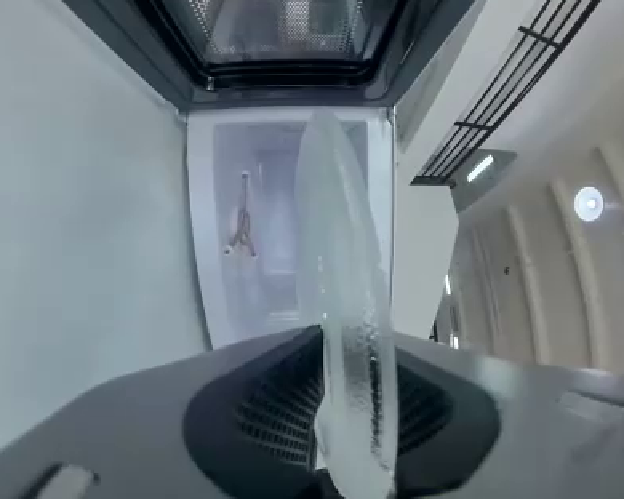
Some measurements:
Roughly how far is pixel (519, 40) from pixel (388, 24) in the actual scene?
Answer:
3.1 meters.
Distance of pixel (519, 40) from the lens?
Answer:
1.4 meters.
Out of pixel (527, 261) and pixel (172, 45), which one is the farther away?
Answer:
Pixel (527, 261).
